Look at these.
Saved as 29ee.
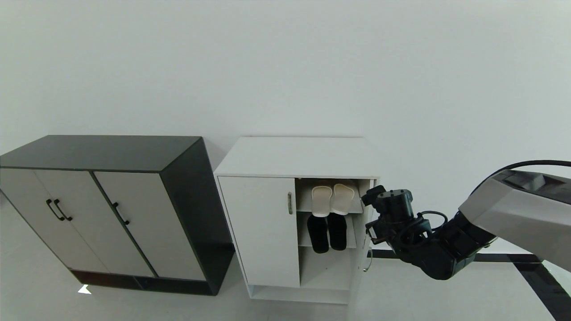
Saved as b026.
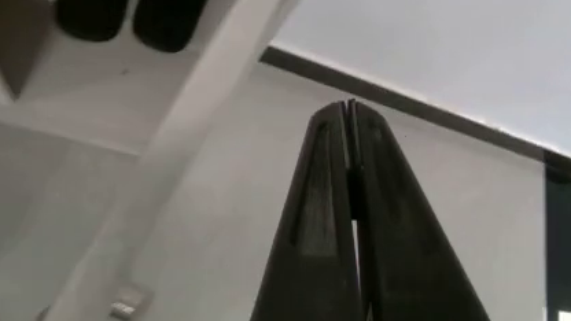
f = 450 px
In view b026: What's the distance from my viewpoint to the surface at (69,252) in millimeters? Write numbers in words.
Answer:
Seven hundred forty-two millimetres.
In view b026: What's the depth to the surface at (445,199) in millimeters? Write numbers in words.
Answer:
Nine hundred ninety millimetres.
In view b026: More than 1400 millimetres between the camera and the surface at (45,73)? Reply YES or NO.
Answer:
NO.
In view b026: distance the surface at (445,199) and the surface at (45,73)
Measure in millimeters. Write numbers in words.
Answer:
Eight hundred eleven millimetres.
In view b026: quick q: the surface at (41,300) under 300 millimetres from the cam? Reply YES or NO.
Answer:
NO.
